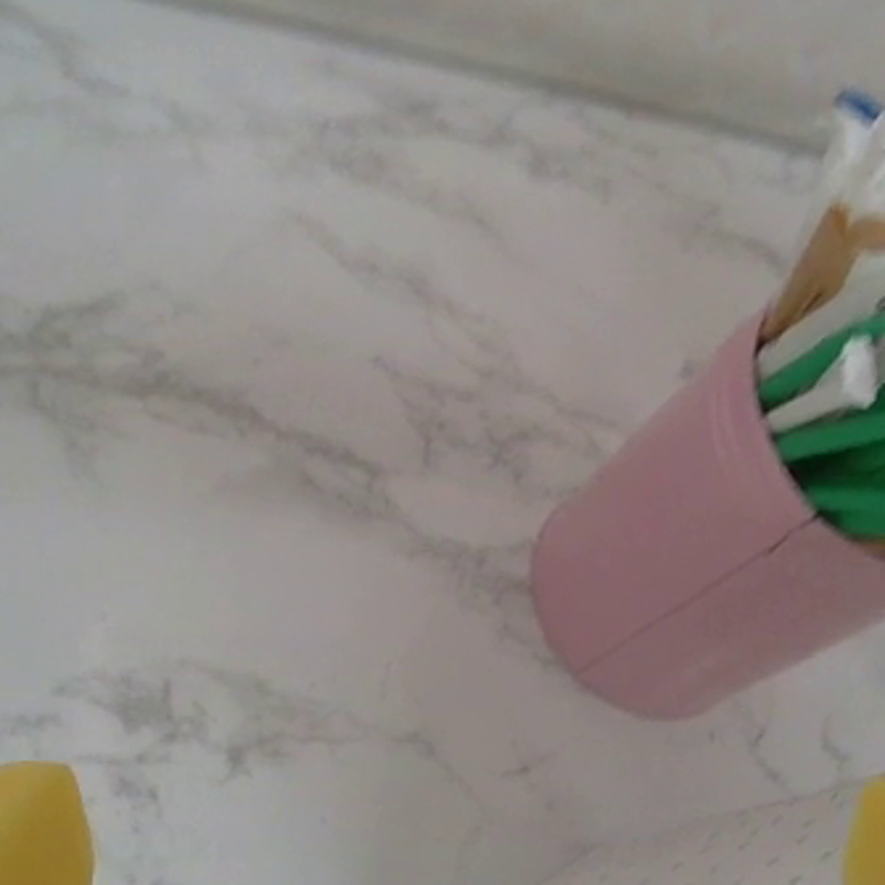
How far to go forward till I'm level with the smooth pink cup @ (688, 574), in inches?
About 8.1 in

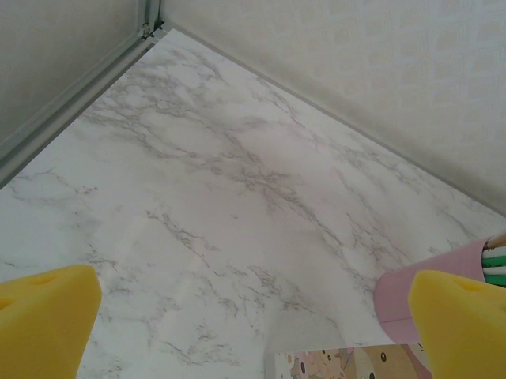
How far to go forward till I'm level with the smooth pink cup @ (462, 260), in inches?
About 6.8 in

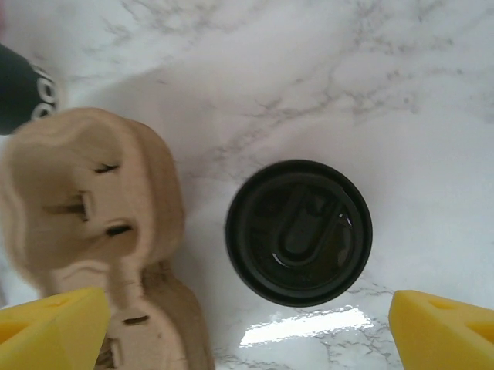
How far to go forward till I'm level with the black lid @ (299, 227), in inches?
About 3.7 in

